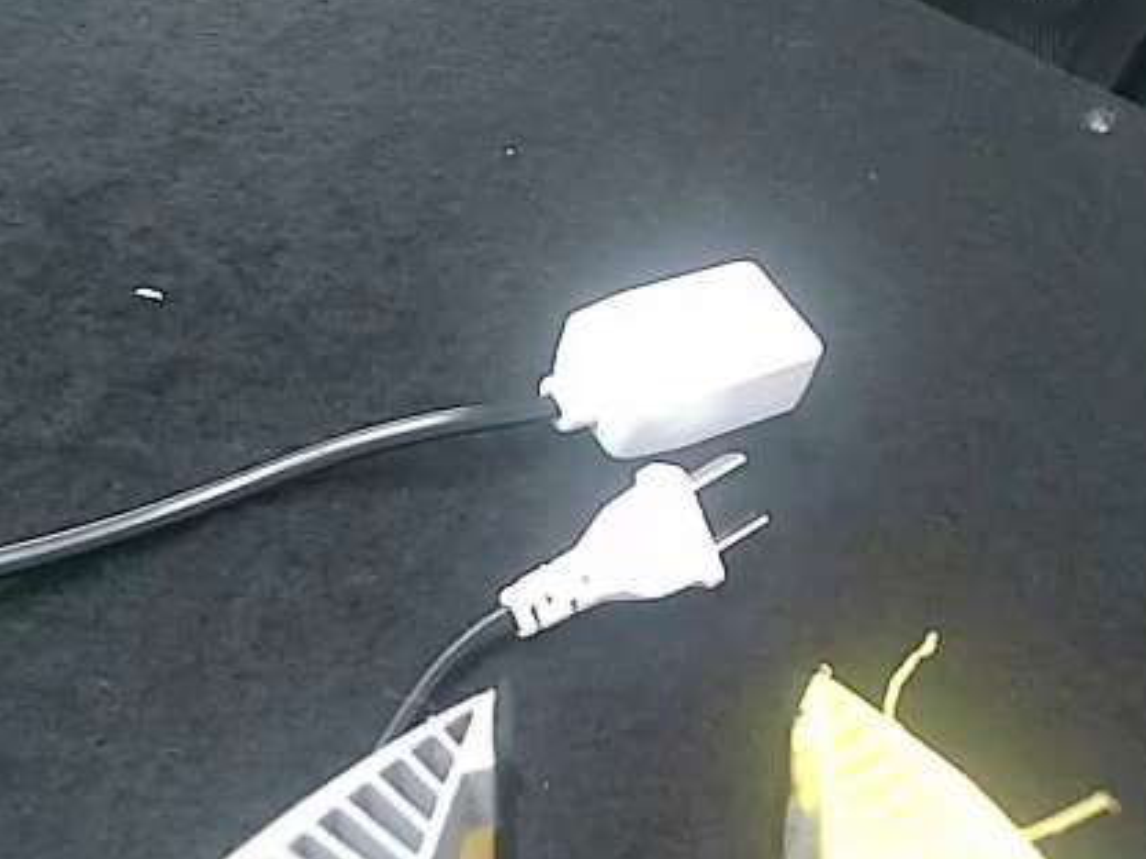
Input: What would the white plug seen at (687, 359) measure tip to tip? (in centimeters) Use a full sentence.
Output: Measured along its longest side, the white plug seen at (687, 359) is about 5.3 centimeters.
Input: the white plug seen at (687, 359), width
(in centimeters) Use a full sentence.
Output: The breadth of the white plug seen at (687, 359) is about 3.2 centimeters.
